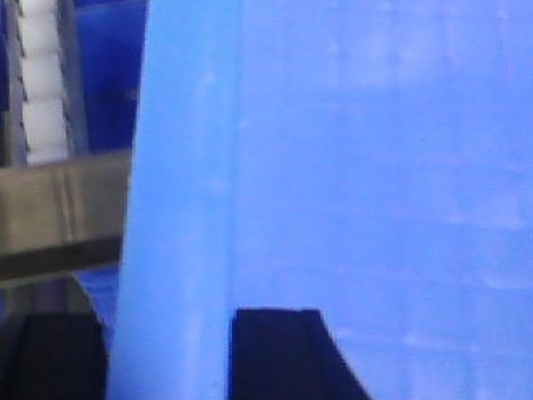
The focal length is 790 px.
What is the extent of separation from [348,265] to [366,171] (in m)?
0.035

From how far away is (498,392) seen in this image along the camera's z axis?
0.262m

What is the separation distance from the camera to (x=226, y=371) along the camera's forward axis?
102mm

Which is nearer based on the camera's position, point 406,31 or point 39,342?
point 39,342

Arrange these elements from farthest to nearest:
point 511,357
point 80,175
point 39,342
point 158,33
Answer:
point 80,175, point 511,357, point 158,33, point 39,342

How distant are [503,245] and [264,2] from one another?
0.125 meters

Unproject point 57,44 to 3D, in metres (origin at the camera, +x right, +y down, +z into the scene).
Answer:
(-0.125, -0.093, 0.463)

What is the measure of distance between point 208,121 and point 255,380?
0.045 meters

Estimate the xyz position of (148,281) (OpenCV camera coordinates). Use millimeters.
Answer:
(-16, 11, 112)

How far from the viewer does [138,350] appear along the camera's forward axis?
10.6 cm

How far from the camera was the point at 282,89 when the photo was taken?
30.3 centimetres

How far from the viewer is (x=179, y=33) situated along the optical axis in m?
0.144

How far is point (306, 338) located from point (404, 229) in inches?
7.19

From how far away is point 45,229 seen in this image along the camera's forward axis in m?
0.384

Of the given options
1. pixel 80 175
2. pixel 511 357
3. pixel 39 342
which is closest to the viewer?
pixel 39 342

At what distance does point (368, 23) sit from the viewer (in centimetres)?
30.8

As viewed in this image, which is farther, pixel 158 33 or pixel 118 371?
pixel 158 33

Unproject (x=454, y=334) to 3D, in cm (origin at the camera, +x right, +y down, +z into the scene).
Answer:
(5.8, 4.2, 26.9)

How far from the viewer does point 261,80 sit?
0.307 m

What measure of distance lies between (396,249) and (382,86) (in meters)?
0.061

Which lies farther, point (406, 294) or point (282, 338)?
point (406, 294)

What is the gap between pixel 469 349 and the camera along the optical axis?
0.877ft

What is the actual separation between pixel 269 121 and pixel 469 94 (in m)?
0.072
